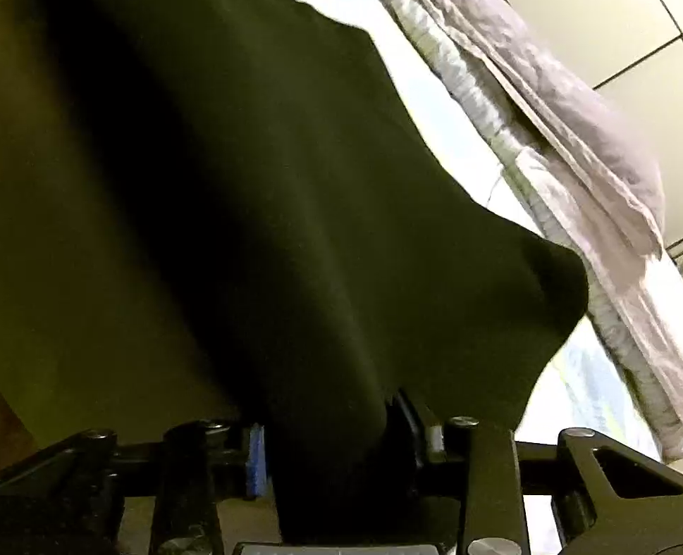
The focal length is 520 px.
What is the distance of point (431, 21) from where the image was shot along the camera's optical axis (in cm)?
82.6

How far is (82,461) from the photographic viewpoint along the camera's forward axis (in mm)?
74

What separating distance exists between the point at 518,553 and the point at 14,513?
0.067 meters

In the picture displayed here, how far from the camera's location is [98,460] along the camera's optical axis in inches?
2.97

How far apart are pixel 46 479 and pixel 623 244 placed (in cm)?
104.8

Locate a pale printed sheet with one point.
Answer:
[458,137]

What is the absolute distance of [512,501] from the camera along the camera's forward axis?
0.070m

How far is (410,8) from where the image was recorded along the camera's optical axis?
813 mm

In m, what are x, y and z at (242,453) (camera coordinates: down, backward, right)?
(0.032, -0.090, -0.018)

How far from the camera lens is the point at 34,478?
0.218 ft

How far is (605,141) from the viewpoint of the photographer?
88.5 centimetres

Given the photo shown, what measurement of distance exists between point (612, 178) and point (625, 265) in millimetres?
175

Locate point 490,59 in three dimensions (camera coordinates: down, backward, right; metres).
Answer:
(-0.397, -0.860, 0.273)

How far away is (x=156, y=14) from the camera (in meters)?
0.142

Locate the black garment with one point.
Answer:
(228, 153)
